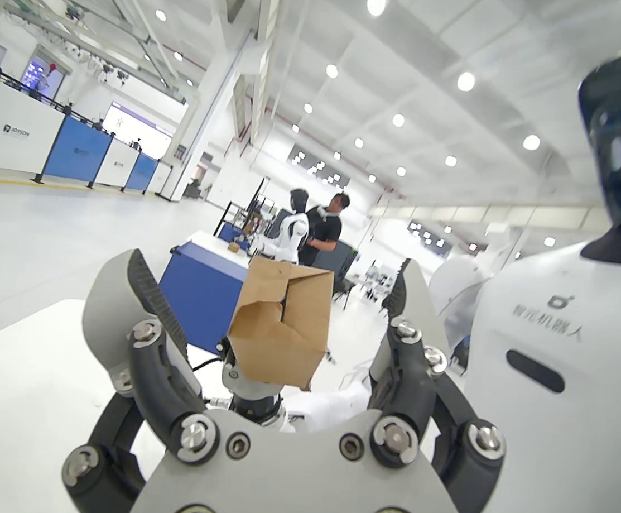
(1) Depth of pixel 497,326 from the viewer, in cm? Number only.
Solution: 35
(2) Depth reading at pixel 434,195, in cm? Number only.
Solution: 712
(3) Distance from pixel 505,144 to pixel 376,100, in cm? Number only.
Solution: 244
